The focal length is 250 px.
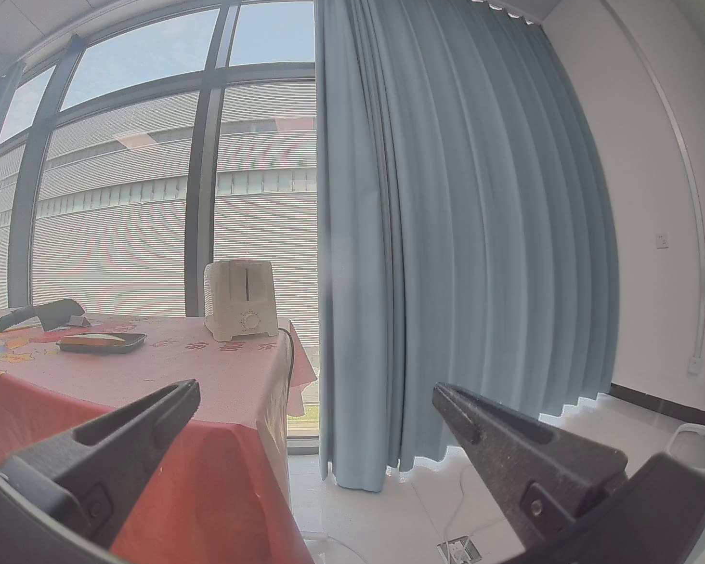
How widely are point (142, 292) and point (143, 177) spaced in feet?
1.941

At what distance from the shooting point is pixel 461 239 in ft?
3.276

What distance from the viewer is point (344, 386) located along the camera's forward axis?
87.9cm

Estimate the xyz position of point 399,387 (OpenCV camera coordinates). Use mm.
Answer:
(196, 424, 975)

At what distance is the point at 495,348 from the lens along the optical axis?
3.453 ft

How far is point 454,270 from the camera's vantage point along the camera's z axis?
0.988m

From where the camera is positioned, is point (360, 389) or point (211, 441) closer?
point (211, 441)

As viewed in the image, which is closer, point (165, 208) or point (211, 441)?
point (211, 441)

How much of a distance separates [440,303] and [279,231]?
0.745m

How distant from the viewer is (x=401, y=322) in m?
0.959

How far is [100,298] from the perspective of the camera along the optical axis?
0.914 m

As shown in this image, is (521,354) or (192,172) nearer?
(192,172)

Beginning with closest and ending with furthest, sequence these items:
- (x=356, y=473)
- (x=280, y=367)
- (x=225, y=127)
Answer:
1. (x=280, y=367)
2. (x=356, y=473)
3. (x=225, y=127)

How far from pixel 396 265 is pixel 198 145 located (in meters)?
1.029

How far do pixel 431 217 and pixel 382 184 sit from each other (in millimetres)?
244

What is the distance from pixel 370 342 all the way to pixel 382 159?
2.286 ft

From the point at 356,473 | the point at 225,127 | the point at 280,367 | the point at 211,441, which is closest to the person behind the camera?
the point at 211,441

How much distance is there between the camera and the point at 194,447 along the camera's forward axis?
163mm

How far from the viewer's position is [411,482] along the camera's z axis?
3.000ft

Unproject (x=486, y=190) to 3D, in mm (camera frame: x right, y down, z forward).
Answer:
(609, -393, 1017)

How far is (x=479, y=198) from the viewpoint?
1.015 m

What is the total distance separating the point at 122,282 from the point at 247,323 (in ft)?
3.449

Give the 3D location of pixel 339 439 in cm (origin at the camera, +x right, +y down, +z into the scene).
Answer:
(-3.7, 61.2, 88.5)
